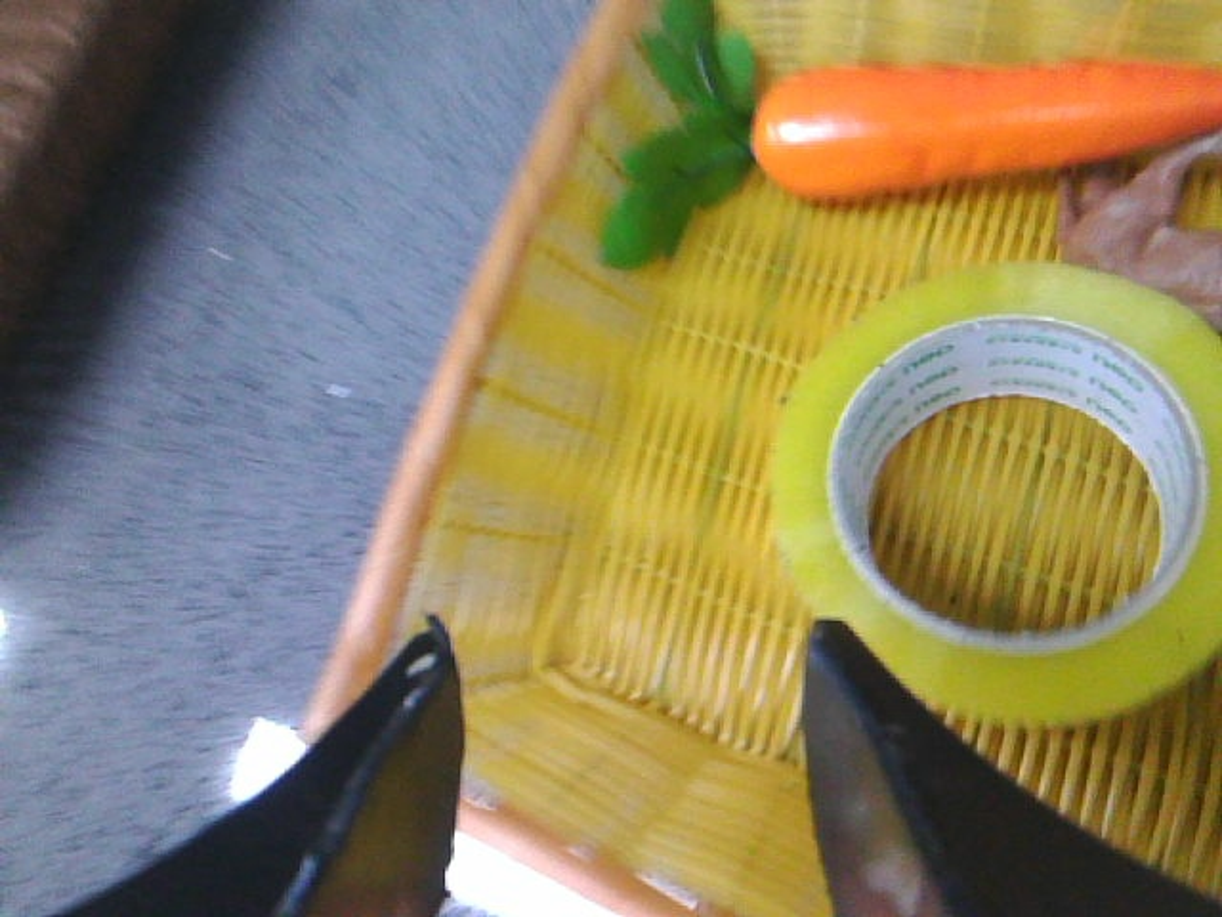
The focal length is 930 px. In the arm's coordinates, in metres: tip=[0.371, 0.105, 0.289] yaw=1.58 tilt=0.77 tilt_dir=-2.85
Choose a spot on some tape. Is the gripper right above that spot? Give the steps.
Tape: at (1100, 344)
Going straight down, the gripper lands at: (773, 751)
Gap right in the image ≈ 0.092 m
Gap up in the image ≈ 0.087 m
Image right, in the arm's axes = (cos(yaw), sin(yaw)) = (cos(1.58), sin(1.58)) = (-0.009, 1.000)
Image up, in the arm's axes = (-sin(yaw), cos(yaw)) = (-1.000, -0.009)
Move = gap right * image right + gap up * image up = 0.092 * (-0.009, 1.000) + 0.087 * (-1.000, -0.009) = (-0.088, 0.091) m
Target = tip + move = (0.371, 0.105) + (-0.088, 0.091) = (0.283, 0.196) m
Distance to move = sqrt((-0.088)^2 + 0.091^2) = 0.127 m
Lined up (within 0.02 m)? 0.127 >= 0.02, so no
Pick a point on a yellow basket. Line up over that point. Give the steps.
Yellow basket: at (575, 516)
Going straight down, the gripper lands at: (773, 751)
Gap right in the image ≈ -0.053 m
Gap up in the image ≈ 0.070 m
Image right, in the arm's axes = (cos(yaw), sin(yaw)) = (cos(1.58), sin(1.58)) = (-0.009, 1.000)
Image up, in the arm's axes = (-sin(yaw), cos(yaw)) = (-1.000, -0.009)
Move = gap right * image right + gap up * image up = -0.053 * (-0.009, 1.000) + 0.070 * (-1.000, -0.009) = (-0.070, -0.054) m
Target = tip + move = (0.371, 0.105) + (-0.070, -0.054) = (0.301, 0.051) m
Distance to move = sqrt((-0.070)^2 + (-0.054)^2) = 0.088 m
Lined up before the move (within 0.02 m)? 0.088 >= 0.02, so no
